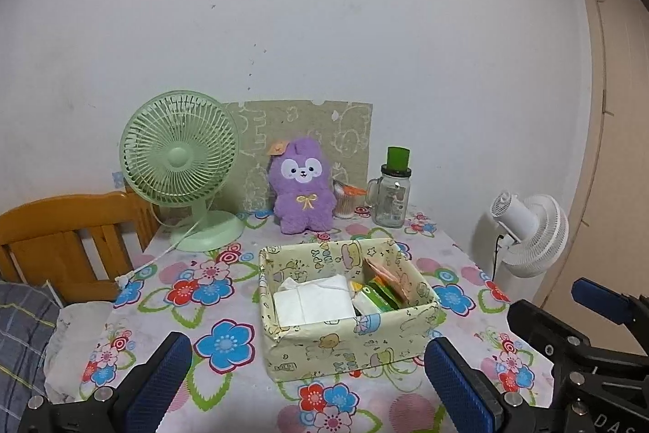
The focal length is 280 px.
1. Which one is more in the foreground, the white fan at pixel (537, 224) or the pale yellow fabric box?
the pale yellow fabric box
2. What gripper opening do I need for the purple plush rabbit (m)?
0.120 metres
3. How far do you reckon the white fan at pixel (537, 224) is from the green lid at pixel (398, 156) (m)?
0.530 metres
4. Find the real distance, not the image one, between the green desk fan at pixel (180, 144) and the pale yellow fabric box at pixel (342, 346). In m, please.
0.385 metres
